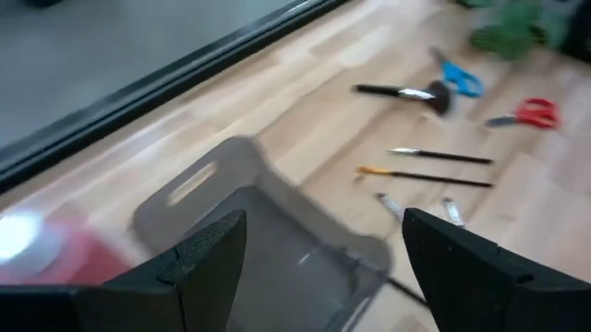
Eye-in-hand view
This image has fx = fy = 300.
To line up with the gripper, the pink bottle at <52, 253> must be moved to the right in this image.
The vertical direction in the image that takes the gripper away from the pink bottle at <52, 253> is up.
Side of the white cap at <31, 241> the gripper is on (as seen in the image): right
